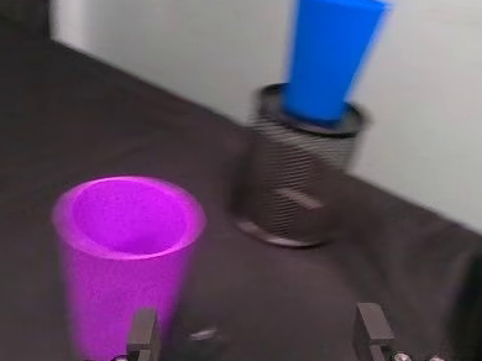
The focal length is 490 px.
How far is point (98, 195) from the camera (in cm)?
25.2
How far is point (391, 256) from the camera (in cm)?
37.4
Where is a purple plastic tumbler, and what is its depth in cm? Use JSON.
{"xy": [125, 266], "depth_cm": 20.7}
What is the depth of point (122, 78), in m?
0.606
